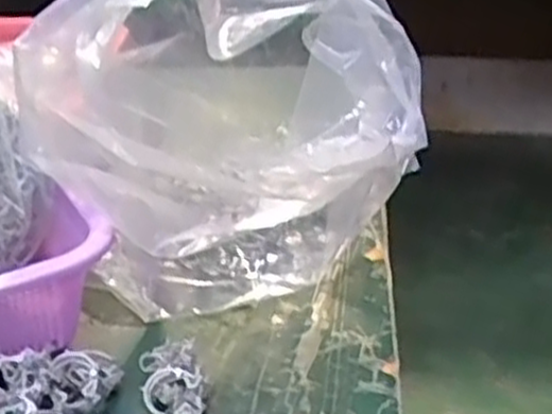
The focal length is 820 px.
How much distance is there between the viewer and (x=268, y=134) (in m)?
0.61

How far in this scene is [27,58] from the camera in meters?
0.37

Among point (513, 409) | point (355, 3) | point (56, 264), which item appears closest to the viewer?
point (56, 264)

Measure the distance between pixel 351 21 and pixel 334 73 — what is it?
3.3 centimetres

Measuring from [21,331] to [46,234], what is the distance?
69 mm

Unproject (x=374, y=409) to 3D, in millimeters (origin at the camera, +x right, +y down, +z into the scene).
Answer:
(48, 99, 407)

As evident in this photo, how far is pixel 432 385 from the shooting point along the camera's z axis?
57.76 inches

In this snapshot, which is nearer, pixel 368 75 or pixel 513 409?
pixel 368 75

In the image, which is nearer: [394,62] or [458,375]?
[394,62]

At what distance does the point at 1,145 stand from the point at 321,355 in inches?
7.88

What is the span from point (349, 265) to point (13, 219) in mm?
204

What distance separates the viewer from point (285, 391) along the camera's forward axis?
0.42 metres

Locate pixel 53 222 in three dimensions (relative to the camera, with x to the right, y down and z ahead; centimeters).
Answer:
(-12.4, 0.9, 45.8)

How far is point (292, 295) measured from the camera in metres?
0.48

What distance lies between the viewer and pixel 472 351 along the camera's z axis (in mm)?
1593

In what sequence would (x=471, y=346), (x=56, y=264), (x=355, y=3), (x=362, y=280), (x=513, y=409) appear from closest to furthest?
(x=56, y=264), (x=355, y=3), (x=362, y=280), (x=513, y=409), (x=471, y=346)

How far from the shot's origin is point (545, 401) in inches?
56.70

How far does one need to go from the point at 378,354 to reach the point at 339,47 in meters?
0.17

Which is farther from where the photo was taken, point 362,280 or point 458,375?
point 458,375

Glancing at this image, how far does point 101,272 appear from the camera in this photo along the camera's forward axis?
487 mm

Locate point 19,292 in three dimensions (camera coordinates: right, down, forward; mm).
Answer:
(-123, 41, 397)

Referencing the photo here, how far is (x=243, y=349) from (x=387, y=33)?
0.19 metres

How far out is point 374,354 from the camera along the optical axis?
44.3cm
